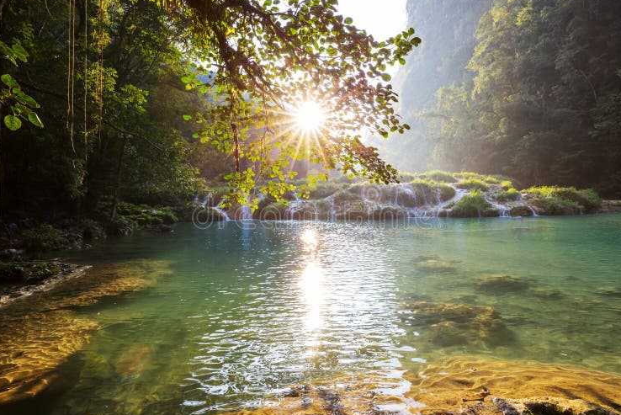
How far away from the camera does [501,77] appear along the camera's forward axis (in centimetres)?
4119

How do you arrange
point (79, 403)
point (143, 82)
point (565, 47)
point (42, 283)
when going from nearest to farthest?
point (79, 403) → point (42, 283) → point (143, 82) → point (565, 47)

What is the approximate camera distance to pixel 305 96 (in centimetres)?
377

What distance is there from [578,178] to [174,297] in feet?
138

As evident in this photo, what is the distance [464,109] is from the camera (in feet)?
168

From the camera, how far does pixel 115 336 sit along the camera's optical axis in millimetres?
4892

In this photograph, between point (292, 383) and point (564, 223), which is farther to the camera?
point (564, 223)

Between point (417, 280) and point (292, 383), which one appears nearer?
point (292, 383)

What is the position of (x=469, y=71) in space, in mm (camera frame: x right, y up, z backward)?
(31376, 26599, -65023)

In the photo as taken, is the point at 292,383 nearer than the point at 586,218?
Yes

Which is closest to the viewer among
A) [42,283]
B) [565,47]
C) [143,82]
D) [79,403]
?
[79,403]

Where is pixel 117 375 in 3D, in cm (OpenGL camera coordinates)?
(-213, -185, -380)

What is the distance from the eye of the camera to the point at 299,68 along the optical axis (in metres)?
3.75

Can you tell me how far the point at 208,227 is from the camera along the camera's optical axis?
72.8ft

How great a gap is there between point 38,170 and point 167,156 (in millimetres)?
5182

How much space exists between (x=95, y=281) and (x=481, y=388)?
828cm

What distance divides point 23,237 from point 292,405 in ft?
43.9

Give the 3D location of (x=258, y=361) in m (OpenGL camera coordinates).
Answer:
(-0.61, -1.84, -4.06)

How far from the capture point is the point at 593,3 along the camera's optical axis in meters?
33.0

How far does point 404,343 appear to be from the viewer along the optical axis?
4449mm

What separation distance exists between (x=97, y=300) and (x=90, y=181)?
13333 millimetres

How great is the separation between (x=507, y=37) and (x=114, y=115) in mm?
46379

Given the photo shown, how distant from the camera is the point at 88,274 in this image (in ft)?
28.8
